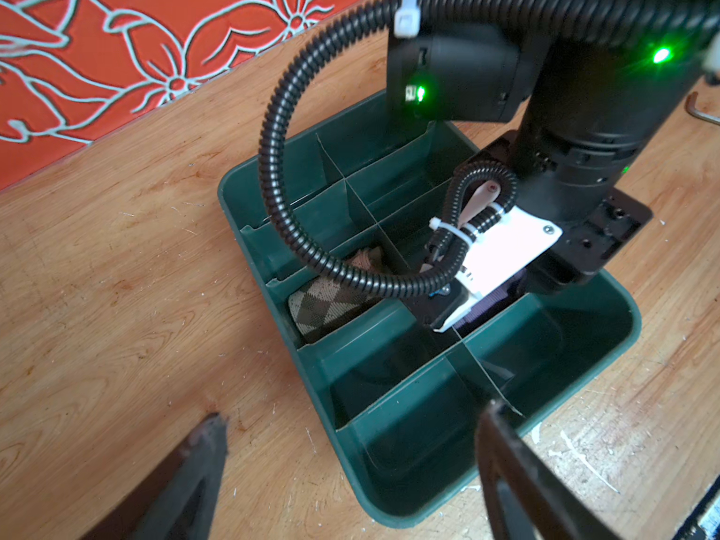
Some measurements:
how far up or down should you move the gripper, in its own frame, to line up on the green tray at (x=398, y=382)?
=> down: 5.8 in
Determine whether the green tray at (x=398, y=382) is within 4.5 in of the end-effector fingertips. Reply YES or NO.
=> NO
